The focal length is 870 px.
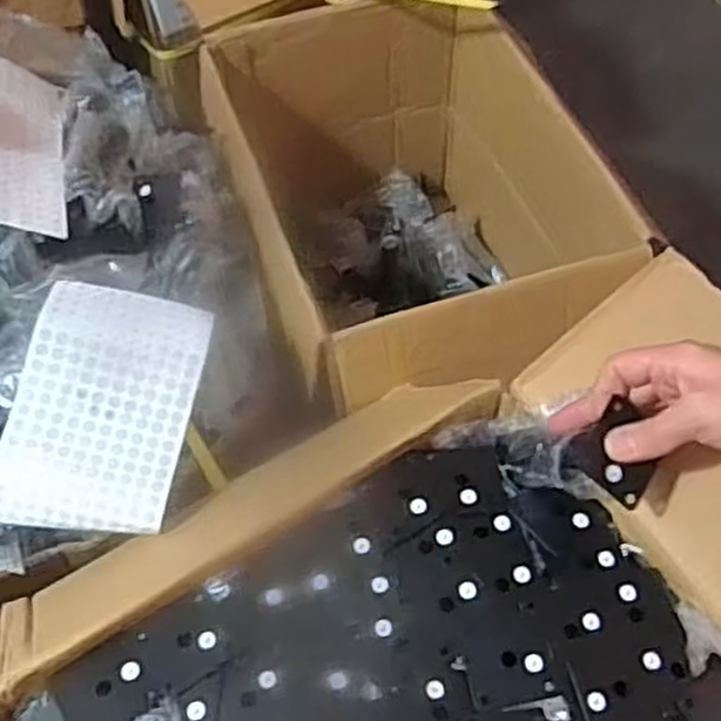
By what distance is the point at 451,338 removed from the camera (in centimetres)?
77.9

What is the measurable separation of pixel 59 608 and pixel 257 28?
24.75 inches

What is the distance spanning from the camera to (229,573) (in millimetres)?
578

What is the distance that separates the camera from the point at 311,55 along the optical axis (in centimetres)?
100.4

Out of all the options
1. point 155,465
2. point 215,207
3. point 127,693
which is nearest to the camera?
point 127,693

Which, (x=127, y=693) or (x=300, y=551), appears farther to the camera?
(x=300, y=551)

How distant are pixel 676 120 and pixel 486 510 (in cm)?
166.1

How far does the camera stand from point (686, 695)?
1.736 ft

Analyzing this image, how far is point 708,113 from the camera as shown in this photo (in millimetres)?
1959

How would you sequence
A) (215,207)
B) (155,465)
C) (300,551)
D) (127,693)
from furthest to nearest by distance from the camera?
(215,207)
(155,465)
(300,551)
(127,693)

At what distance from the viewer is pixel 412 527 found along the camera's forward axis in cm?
58.6

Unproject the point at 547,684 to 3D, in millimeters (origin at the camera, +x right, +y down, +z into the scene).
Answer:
(117, 202, 535)

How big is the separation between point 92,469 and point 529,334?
1.269ft

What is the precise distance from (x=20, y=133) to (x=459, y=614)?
54.2 centimetres

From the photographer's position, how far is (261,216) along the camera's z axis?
0.81 m

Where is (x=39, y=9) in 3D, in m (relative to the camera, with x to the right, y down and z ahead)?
(-0.343, -0.373, 0.949)

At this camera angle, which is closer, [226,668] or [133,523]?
[226,668]

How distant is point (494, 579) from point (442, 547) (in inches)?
1.58

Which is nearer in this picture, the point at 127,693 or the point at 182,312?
the point at 127,693

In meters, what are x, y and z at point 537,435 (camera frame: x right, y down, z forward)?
(0.123, 0.053, 0.606)

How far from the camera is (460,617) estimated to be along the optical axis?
0.56 metres

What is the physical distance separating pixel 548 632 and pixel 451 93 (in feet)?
2.39

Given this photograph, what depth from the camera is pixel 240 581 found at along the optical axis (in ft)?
1.88
